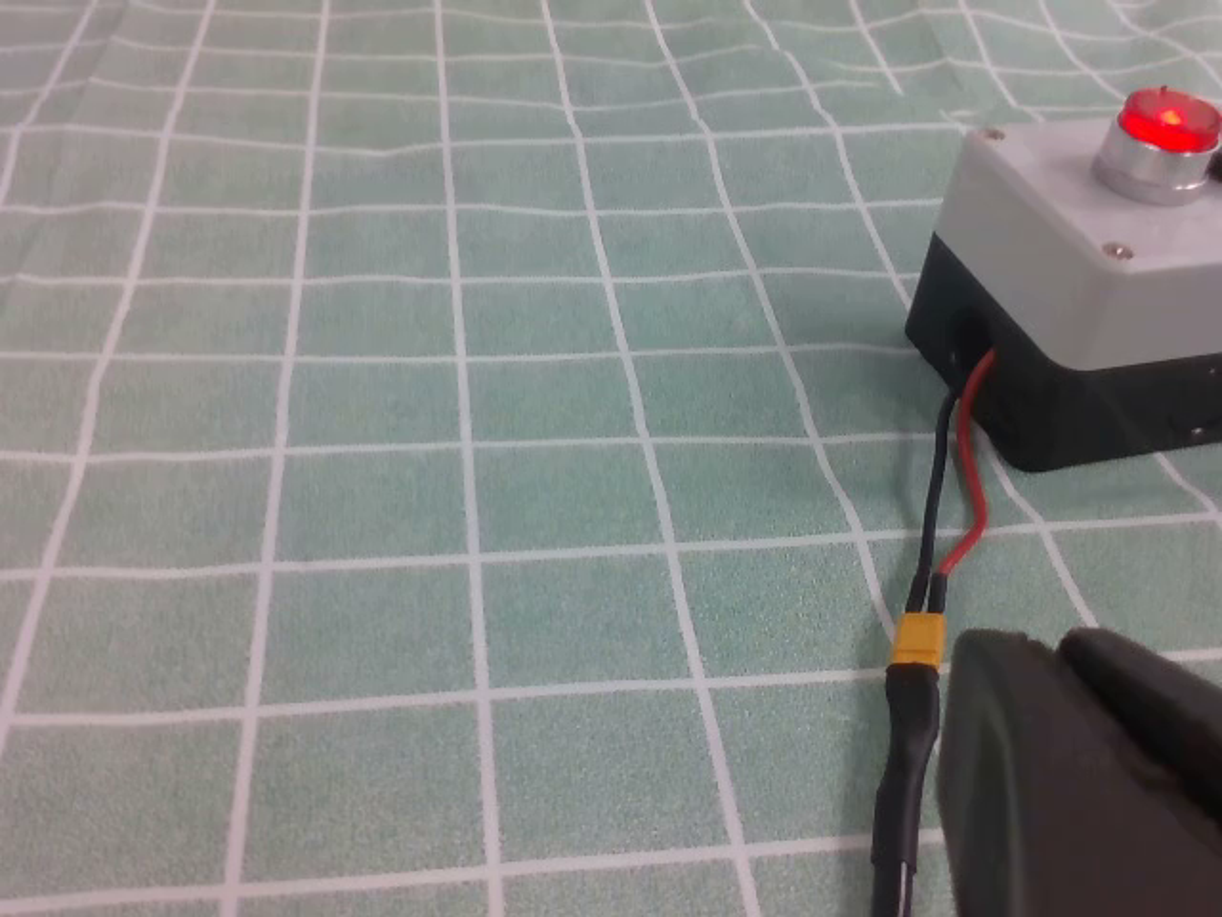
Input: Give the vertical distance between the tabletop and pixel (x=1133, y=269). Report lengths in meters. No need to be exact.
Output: It's 0.06 m up.
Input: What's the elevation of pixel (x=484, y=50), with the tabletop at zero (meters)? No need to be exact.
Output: Its height is 0.00 m.
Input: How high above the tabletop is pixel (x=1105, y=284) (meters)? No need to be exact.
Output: Its height is 0.06 m.
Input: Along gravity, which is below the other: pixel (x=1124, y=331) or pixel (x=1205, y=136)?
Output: It's pixel (x=1124, y=331).
